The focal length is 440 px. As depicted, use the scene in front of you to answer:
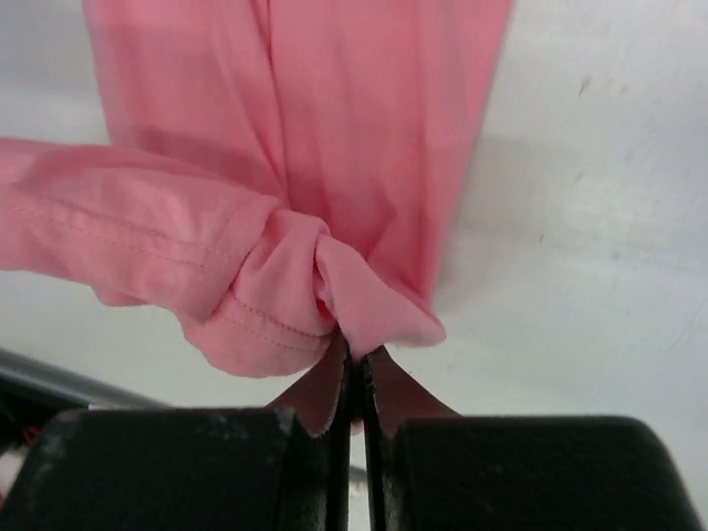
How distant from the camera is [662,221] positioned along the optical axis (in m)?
0.189

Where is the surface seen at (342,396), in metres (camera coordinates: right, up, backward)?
(-0.004, -0.026, -0.090)

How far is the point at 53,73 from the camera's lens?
9.19 inches

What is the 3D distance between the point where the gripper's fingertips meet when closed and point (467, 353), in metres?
0.117

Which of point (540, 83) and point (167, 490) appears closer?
point (167, 490)

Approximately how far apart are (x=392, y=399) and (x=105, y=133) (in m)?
0.240

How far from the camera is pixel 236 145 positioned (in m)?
0.217

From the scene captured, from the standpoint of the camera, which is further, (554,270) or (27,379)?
(27,379)

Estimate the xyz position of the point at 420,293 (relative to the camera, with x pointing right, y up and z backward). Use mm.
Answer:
(28, -10, -214)

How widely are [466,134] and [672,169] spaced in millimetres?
86

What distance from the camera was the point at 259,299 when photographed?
0.138m

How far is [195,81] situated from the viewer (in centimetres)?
21.2

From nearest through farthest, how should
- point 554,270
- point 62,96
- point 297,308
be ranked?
point 297,308 → point 554,270 → point 62,96

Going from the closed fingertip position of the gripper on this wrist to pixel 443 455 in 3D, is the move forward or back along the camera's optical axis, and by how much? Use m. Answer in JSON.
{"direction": "back", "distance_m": 0.116}

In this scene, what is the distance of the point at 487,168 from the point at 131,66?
7.22 inches

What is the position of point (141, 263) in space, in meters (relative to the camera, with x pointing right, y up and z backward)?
(-0.072, 0.003, -0.141)

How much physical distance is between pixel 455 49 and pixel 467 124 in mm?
30

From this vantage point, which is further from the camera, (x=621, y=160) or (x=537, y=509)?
(x=621, y=160)

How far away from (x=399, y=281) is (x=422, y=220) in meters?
0.032

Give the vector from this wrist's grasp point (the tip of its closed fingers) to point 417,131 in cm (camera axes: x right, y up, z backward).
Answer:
(2.6, 8.2, -4.6)

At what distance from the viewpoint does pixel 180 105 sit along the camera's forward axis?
21.9 centimetres

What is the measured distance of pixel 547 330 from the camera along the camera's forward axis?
0.744 ft

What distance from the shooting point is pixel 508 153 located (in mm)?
193

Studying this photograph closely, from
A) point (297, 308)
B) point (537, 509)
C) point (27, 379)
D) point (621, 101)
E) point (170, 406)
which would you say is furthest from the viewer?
point (27, 379)

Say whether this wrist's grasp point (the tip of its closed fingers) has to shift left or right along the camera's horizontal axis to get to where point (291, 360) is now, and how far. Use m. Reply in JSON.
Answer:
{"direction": "left", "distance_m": 0.022}

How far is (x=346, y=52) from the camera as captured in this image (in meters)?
0.188

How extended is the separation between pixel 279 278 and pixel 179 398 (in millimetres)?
241
